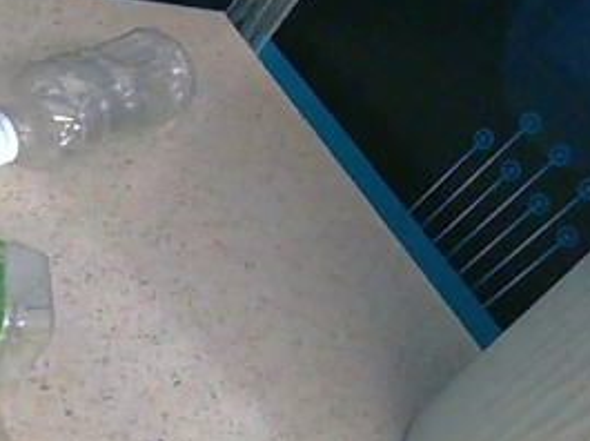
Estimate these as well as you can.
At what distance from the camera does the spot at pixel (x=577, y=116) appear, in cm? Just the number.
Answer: 71.4
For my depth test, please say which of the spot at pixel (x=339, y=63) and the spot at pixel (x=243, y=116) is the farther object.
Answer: spot at pixel (x=339, y=63)
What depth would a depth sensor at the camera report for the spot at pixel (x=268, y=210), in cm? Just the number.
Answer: 64.9
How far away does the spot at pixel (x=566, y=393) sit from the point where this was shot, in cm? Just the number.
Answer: 44.3
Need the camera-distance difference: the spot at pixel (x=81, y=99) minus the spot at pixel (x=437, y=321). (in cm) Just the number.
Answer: -18.9
